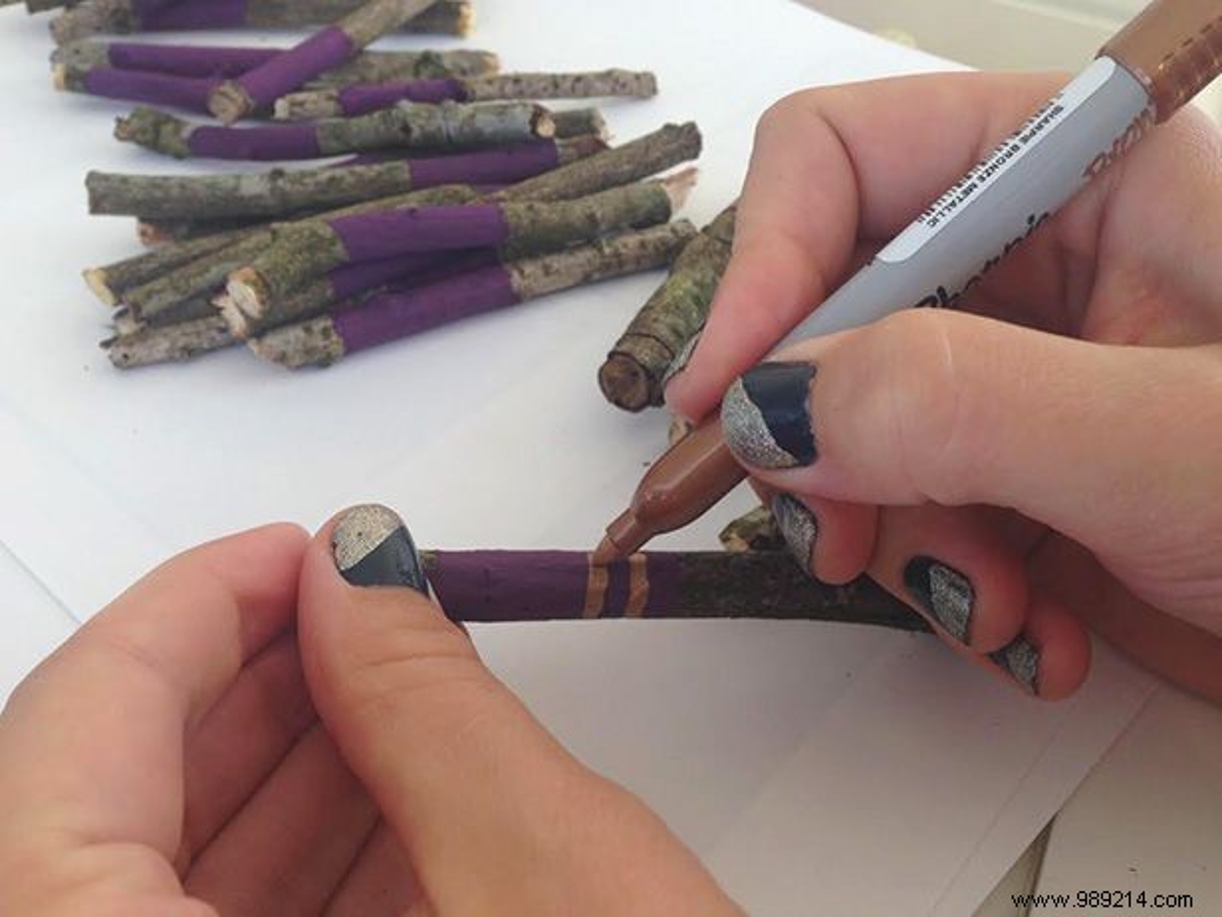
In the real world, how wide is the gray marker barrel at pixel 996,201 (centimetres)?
Around 1.0 centimetres, I'd say.

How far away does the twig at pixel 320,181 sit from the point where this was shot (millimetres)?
Depth: 317 millimetres.

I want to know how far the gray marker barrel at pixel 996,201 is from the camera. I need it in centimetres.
Somewhere near 23.2 centimetres.

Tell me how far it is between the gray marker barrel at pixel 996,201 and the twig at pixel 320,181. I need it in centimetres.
roughly 12.6 centimetres

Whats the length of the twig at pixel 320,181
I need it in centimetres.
Somewhere around 8.3 centimetres.

